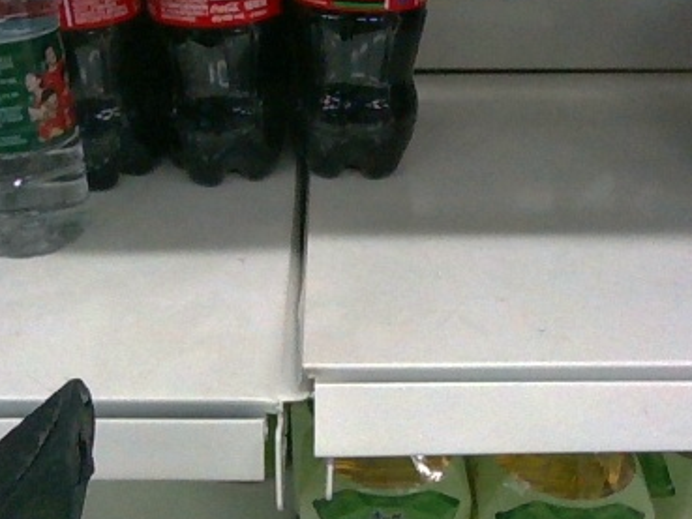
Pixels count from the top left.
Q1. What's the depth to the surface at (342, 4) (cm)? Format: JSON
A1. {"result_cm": 38.8}

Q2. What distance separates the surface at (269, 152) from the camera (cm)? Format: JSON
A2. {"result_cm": 44.8}

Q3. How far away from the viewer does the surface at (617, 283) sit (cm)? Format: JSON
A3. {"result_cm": 35.8}

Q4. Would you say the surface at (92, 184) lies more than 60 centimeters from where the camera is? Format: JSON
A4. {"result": false}

